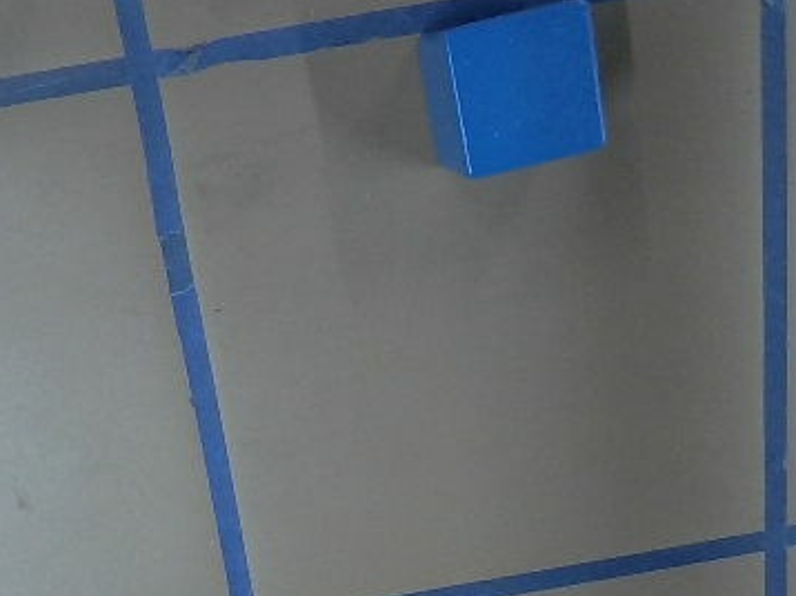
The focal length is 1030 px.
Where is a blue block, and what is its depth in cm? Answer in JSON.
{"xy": [512, 81], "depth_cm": 34.6}
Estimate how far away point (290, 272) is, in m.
0.410
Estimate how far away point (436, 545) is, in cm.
45.3
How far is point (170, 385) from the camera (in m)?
0.422
